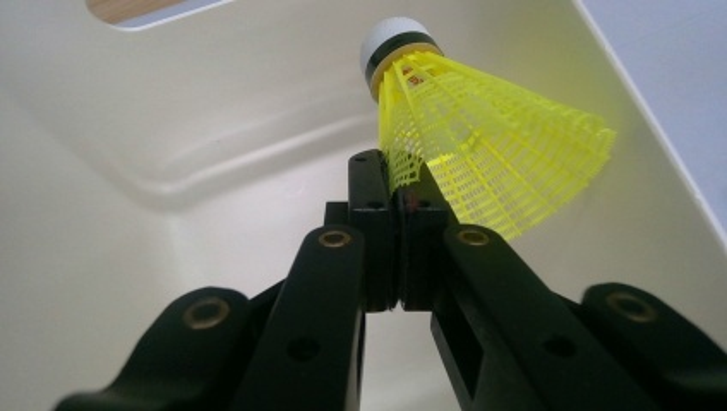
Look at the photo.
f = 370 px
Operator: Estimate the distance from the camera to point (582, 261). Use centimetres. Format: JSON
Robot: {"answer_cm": 22.3}
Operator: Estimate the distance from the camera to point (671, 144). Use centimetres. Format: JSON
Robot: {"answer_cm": 24.0}
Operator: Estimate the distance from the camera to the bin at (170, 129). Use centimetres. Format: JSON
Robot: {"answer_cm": 21.2}
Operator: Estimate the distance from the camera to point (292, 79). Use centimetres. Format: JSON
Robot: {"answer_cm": 21.8}
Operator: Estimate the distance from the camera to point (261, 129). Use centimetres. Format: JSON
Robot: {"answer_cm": 23.3}
